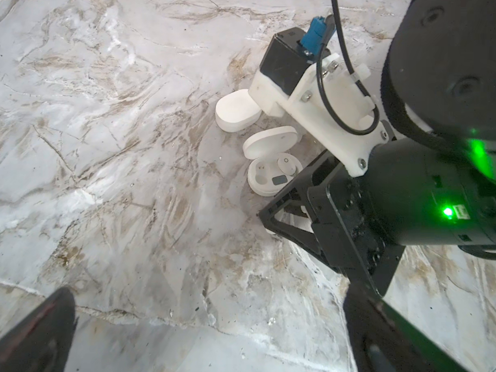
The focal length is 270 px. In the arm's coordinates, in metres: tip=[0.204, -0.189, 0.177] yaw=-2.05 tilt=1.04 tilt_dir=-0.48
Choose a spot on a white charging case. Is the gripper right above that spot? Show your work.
White charging case: at (274, 167)
Going straight down, the gripper lands at: (203, 325)
Gap right in the image: about 0.076 m
Gap up in the image: about 0.134 m
Image right, in the arm's axes = (cos(yaw), sin(yaw)) = (cos(-2.05), sin(-2.05)) = (-0.461, -0.887)
Image up, in the arm's axes = (-sin(yaw), cos(yaw)) = (0.887, -0.461)
Move = gap right * image right + gap up * image up = 0.076 * (-0.461, -0.887) + 0.134 * (0.887, -0.461) = (0.084, -0.129) m
Target = tip + move = (0.204, -0.189) + (0.084, -0.129) = (0.288, -0.318) m
Length of the move = sqrt(0.084^2 + (-0.129)^2) = 0.154 m
Lined up (within 0.02 m)? 0.154 >= 0.02, so no
